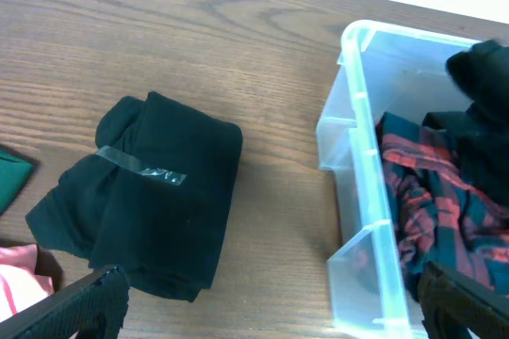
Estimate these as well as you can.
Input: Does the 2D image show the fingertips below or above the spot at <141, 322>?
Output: above
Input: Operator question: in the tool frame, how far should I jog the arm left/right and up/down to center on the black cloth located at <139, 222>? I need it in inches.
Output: 4.0 in left, 2.9 in down
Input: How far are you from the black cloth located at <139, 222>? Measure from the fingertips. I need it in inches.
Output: 7.1 in
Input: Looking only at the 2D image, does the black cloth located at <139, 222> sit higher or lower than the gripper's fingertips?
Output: higher
